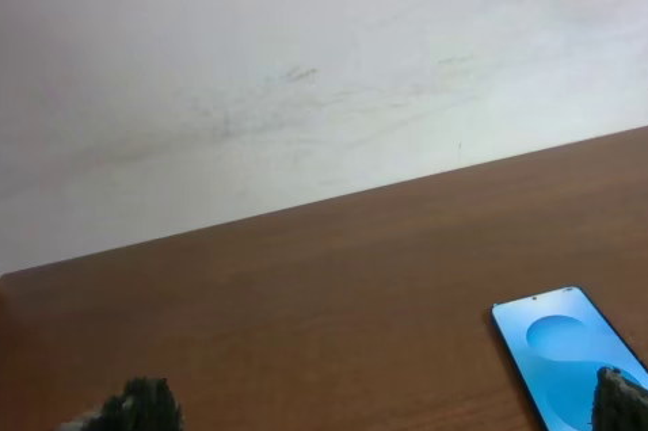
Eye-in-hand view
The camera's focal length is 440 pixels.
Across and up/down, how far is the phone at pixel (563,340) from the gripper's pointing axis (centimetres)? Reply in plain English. In the end effector's frame, pointing the fingers straight at the phone at pixel (563,340) calls for a shift of 12.4cm to the right and 12.3cm down.
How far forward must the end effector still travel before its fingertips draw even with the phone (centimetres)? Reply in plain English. Depth-wise, along the approach, the phone lies in front of the fingers by 17.6cm.
